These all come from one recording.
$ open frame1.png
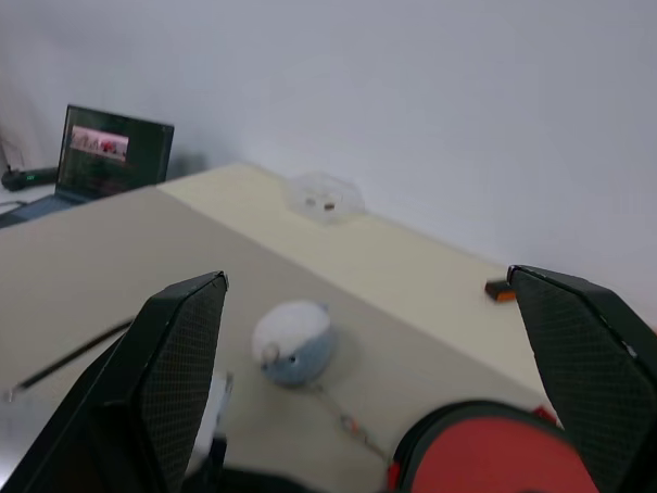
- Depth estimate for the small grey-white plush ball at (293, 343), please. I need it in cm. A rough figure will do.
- 37 cm.
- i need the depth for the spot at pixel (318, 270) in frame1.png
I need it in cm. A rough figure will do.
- 59 cm.
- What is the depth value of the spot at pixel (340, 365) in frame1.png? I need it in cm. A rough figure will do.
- 43 cm.
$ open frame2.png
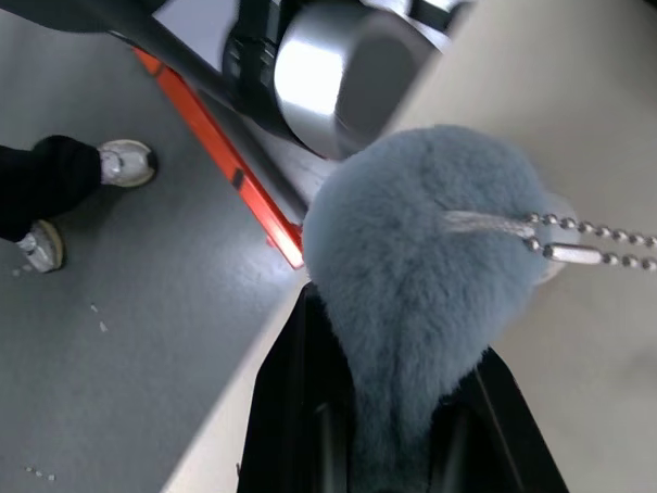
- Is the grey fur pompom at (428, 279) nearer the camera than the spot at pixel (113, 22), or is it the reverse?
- The grey fur pompom at (428, 279).
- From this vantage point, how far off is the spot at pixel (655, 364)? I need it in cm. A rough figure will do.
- 12 cm.
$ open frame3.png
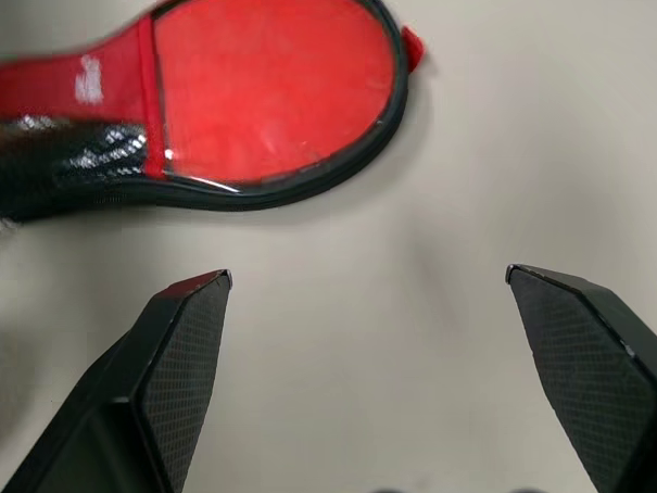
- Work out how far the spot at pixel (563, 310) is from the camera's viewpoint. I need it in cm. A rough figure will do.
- 8 cm.
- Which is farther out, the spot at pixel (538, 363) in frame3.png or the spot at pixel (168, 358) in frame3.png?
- The spot at pixel (538, 363) in frame3.png.
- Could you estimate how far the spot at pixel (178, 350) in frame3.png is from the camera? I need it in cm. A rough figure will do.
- 7 cm.
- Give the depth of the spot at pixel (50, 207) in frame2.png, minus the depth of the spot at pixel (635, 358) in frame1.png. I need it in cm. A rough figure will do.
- 85 cm.
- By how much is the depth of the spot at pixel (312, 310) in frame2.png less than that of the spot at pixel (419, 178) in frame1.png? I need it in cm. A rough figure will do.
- 60 cm.
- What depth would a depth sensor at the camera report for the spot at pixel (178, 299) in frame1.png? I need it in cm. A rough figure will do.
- 8 cm.
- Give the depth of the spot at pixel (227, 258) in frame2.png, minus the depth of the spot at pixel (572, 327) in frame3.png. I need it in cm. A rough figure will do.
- 83 cm.
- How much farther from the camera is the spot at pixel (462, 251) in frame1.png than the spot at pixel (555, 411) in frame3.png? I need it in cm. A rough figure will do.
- 58 cm.
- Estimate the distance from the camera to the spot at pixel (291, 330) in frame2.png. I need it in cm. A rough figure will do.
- 7 cm.
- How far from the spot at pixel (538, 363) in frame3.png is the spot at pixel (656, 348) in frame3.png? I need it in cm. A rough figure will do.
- 3 cm.
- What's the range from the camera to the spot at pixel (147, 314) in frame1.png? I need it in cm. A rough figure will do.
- 7 cm.
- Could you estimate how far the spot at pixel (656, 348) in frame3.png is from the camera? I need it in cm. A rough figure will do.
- 6 cm.
